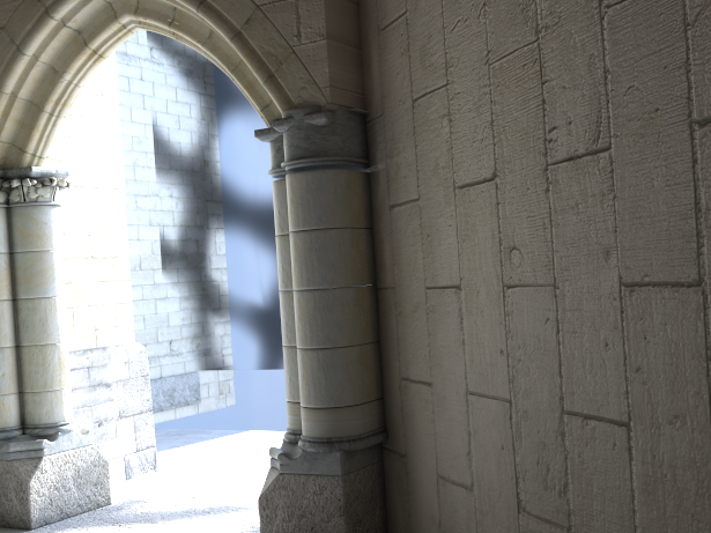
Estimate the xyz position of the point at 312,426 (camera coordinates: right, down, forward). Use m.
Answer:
(-0.17, 0.63, 4.00)

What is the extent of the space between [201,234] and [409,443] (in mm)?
2970

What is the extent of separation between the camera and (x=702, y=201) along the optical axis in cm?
224

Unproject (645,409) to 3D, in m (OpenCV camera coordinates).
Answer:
(0.68, 0.34, 2.48)

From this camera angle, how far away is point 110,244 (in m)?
5.95

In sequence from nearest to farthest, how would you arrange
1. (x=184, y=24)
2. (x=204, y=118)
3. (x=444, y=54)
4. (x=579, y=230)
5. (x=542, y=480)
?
(x=579, y=230) → (x=542, y=480) → (x=444, y=54) → (x=184, y=24) → (x=204, y=118)

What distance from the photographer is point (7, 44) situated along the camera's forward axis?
4.75 metres

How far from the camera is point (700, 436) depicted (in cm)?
229

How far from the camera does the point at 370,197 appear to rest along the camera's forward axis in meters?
4.23

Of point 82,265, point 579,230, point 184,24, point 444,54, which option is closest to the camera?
point 579,230

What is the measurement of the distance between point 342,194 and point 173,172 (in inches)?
112

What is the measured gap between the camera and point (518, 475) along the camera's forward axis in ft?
10.2

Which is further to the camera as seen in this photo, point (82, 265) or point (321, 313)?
point (82, 265)

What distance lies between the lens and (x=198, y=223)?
21.5 ft

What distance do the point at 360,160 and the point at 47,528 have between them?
7.53 feet

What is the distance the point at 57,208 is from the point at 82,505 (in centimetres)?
150

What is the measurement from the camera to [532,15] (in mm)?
2890

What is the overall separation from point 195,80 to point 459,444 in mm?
3773

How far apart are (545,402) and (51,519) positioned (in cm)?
287

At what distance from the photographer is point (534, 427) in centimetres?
300

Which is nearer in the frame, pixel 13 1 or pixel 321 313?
pixel 321 313

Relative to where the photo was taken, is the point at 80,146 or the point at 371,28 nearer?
the point at 371,28

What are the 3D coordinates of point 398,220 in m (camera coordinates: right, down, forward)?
(0.16, -0.18, 3.95)
